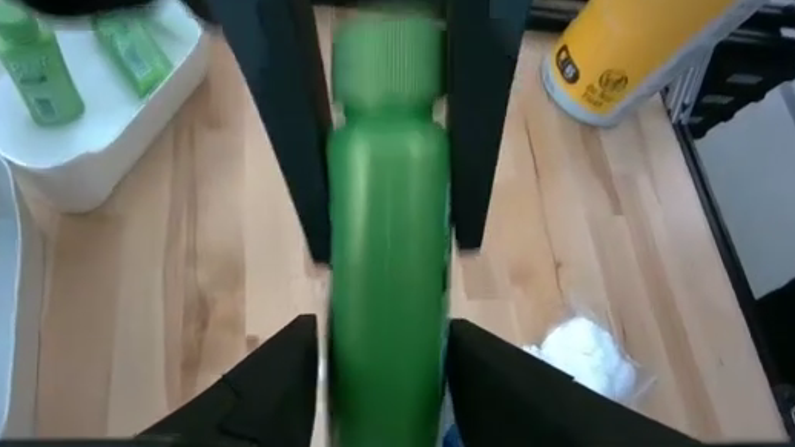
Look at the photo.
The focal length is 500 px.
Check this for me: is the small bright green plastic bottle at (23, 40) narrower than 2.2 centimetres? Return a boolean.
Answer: false
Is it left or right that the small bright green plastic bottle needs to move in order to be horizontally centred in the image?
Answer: right
